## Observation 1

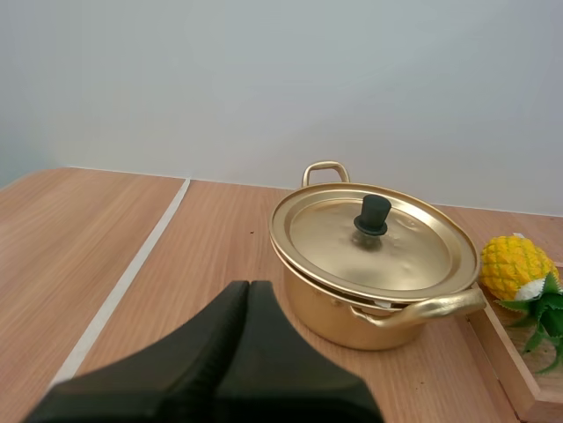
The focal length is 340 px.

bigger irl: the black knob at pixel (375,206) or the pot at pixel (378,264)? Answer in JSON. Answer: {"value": "pot"}
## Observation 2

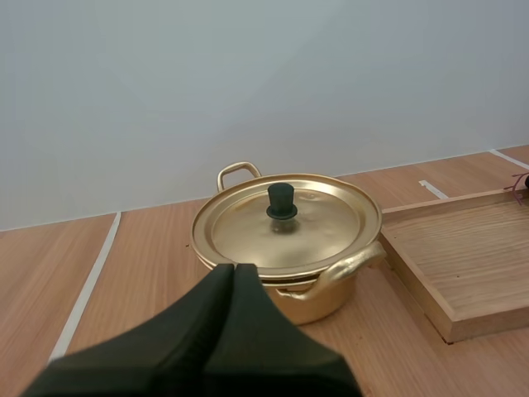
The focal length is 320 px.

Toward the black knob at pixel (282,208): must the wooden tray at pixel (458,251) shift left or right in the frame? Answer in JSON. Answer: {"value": "left"}
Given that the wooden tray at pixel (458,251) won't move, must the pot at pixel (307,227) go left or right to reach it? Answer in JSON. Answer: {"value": "right"}
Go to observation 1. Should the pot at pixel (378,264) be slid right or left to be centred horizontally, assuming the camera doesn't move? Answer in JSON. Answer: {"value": "left"}
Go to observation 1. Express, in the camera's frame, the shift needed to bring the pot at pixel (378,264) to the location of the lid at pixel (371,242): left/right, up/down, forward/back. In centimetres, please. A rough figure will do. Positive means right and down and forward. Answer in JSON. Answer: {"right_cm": 0, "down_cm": -1, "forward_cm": 2}
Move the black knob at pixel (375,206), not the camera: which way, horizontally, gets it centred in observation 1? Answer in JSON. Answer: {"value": "left"}
